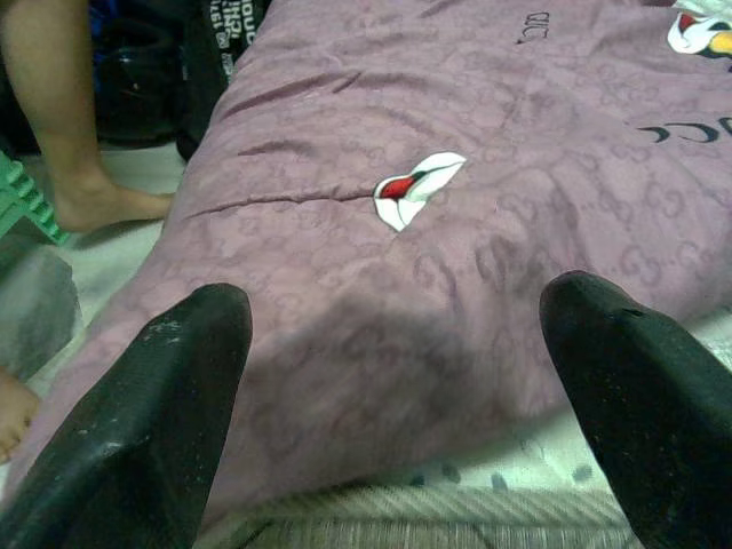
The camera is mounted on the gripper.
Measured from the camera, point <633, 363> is 70 mm away.
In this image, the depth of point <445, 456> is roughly 160 mm.
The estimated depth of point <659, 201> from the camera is 175 mm.
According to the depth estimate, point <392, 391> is 137 mm from the camera.
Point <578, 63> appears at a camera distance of 360 mm.
